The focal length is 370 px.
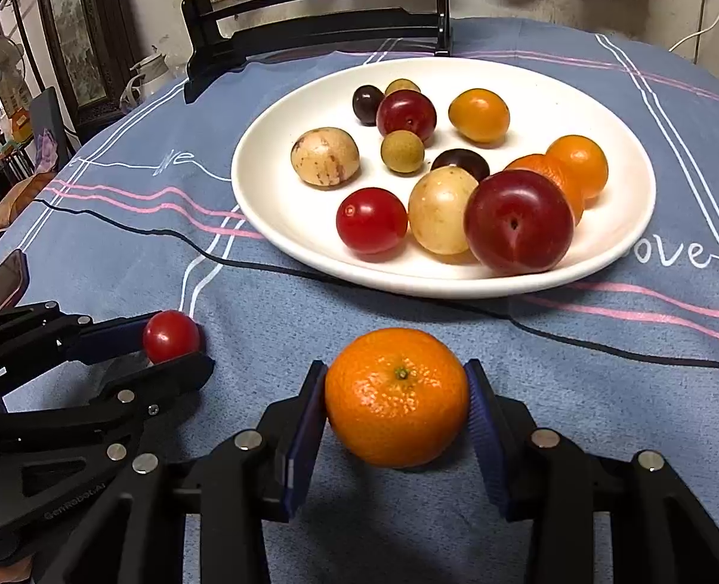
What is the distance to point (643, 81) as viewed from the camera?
25.1 centimetres

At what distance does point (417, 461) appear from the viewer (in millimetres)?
100

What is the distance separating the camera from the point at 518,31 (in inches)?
14.75

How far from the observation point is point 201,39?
399mm

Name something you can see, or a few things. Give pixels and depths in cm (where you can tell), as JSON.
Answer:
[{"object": "orange mandarin", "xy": [396, 396], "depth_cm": 9.6}, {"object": "white plate", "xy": [613, 222], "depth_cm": 15.1}, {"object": "black cable", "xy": [642, 358]}, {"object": "black mirror stand", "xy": [308, 31]}]

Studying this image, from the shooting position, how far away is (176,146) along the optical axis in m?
0.311

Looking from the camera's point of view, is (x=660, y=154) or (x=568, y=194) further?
(x=660, y=154)

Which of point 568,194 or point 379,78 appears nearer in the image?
point 568,194

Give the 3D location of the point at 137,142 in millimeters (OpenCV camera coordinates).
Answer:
(-267, -170, 349)

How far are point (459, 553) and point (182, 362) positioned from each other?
0.128 m

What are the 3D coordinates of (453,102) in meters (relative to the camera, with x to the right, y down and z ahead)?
(0.059, -0.125, 0.213)

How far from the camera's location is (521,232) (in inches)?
4.39

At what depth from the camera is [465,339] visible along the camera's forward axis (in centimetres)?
13.9

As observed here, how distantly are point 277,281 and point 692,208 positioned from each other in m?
0.254

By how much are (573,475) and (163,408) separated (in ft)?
0.462

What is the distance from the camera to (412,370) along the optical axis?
0.100m

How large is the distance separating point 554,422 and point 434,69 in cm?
28.2

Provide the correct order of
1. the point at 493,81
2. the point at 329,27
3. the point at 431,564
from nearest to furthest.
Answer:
the point at 431,564 → the point at 493,81 → the point at 329,27
